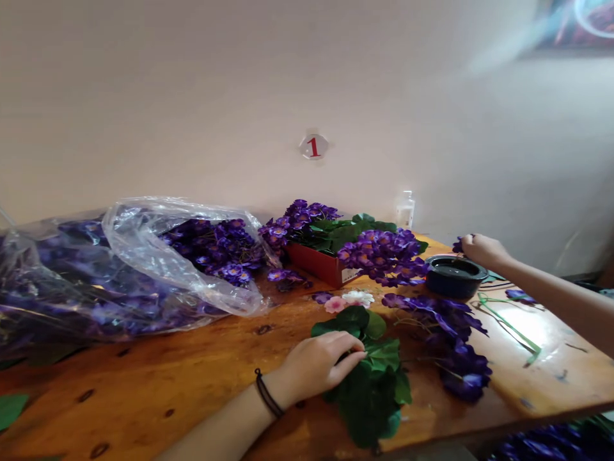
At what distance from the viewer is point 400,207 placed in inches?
32.06

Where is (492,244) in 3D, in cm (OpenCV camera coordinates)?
(33.1, 3.4, 35.7)

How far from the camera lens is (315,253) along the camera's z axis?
0.50m

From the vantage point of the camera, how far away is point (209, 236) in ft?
2.05

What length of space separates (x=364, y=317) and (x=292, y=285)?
218mm

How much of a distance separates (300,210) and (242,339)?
422 millimetres

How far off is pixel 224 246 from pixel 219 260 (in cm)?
5.8

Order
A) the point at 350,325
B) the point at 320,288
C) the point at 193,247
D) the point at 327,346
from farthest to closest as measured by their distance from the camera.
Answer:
the point at 193,247 → the point at 320,288 → the point at 350,325 → the point at 327,346

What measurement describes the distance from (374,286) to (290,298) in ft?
0.68

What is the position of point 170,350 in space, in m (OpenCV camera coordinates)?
(-0.243, 0.283, 0.355)

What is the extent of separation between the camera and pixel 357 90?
0.64 metres

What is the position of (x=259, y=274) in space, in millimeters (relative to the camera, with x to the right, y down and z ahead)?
(-135, 167, 566)

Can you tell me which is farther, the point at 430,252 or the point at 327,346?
the point at 430,252

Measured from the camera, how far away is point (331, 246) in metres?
0.52

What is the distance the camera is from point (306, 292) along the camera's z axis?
49.1cm

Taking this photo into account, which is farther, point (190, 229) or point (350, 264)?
point (190, 229)

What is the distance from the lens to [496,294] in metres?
0.43

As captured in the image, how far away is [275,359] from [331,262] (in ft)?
0.83

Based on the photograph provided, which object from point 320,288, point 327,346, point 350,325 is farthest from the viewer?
point 320,288

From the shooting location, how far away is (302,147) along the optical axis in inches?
26.71

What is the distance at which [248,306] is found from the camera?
36.5 centimetres

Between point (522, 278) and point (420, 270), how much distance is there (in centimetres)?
12.7
